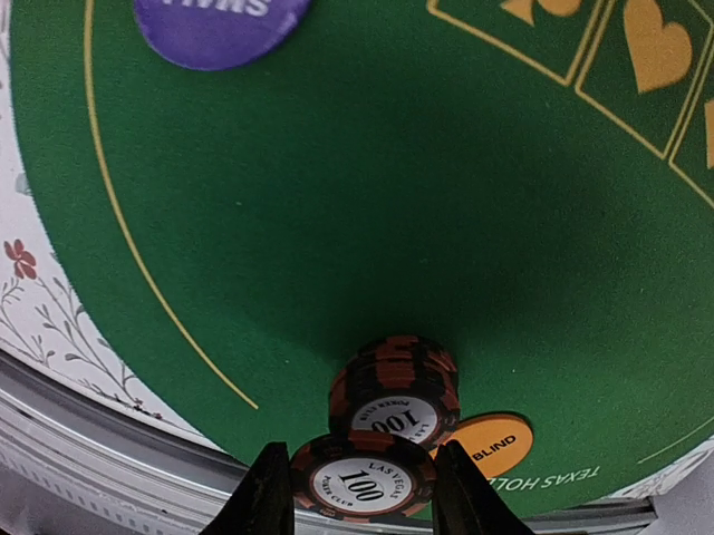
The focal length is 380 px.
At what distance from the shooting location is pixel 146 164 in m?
0.093

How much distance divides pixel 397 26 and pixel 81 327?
0.150 m

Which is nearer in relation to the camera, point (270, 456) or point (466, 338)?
point (270, 456)

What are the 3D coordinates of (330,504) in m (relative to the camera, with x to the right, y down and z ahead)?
(-0.008, 0.066, 0.090)

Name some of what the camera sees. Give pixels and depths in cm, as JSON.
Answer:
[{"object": "orange button", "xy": [485, 444], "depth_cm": 14.5}, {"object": "purple button", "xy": [221, 17], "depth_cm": 7.3}]

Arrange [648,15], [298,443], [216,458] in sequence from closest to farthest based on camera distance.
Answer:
[648,15] → [298,443] → [216,458]

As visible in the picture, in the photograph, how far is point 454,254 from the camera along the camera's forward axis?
0.107m

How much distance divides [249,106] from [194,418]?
0.123 meters

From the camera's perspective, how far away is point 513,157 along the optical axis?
94 millimetres

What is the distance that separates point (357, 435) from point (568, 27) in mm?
118

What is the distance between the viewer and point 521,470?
0.164m

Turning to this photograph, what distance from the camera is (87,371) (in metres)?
0.133

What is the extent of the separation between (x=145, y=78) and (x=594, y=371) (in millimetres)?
187

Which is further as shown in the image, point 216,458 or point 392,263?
point 216,458

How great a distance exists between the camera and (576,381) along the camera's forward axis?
0.135 m

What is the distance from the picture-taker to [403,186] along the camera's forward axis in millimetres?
98

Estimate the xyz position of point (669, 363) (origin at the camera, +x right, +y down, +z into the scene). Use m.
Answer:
(0.148, 0.047, 0.135)

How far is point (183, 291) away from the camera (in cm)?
11.2
